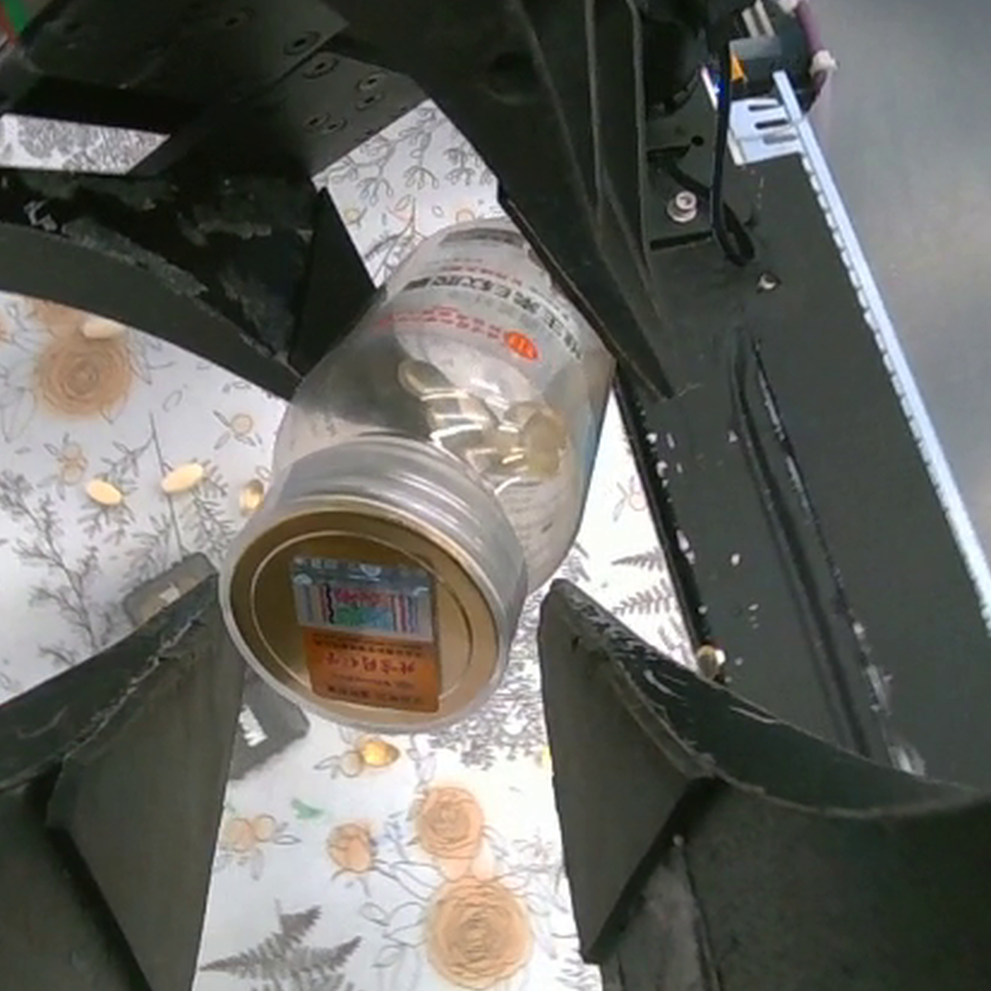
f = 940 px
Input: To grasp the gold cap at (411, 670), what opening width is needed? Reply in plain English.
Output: Somewhere near 38 millimeters.
